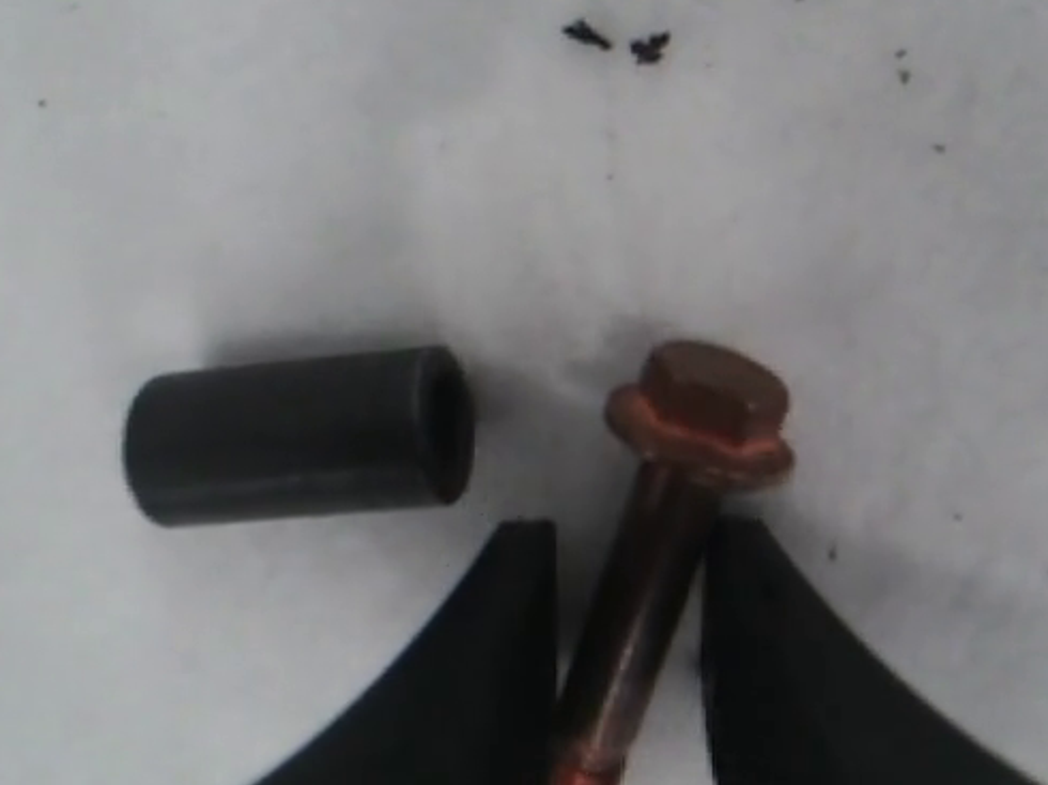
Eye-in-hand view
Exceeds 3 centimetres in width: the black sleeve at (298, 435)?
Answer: no
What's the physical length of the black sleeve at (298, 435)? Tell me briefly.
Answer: My estimate is 3.6 centimetres.
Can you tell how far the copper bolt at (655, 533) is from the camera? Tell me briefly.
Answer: About 10.5 centimetres.
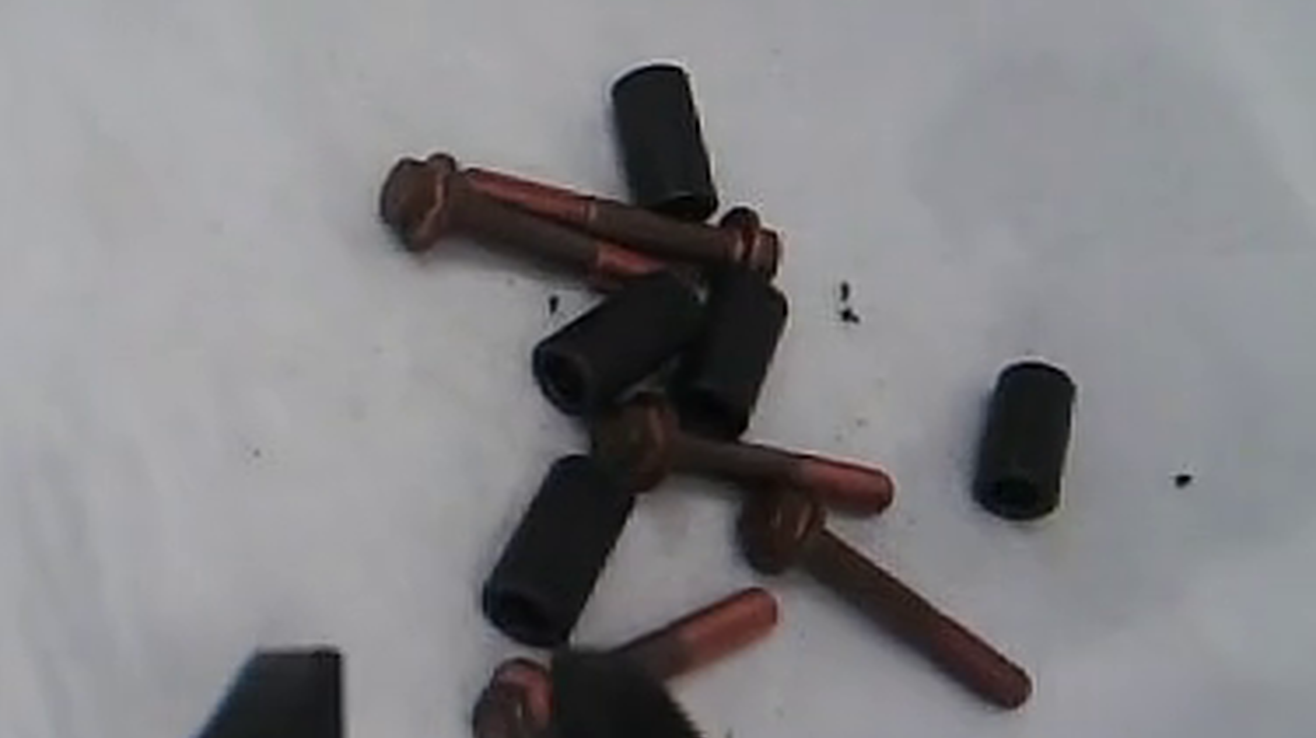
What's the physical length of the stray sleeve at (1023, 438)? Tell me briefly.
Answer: My estimate is 3.8 centimetres.
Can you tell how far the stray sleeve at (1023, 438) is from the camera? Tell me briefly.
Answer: About 38.6 centimetres.
